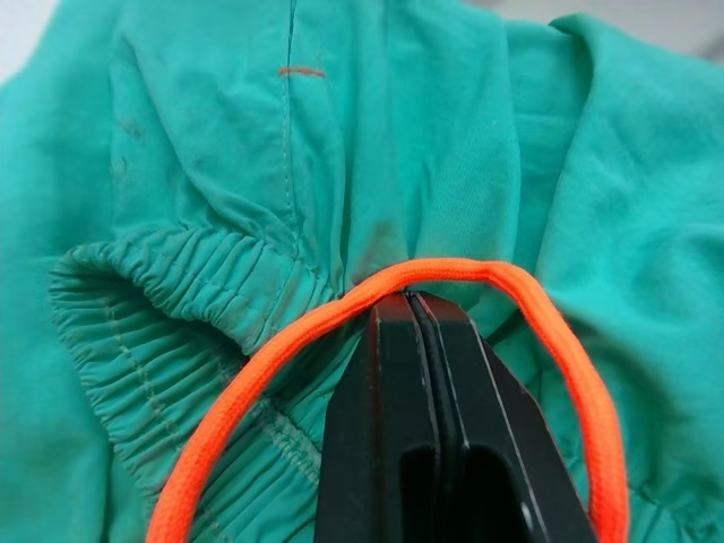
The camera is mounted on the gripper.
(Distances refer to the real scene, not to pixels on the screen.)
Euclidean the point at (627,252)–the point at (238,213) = 8.6 cm
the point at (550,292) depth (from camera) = 9.1 cm
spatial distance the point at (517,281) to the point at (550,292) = 1.0 cm
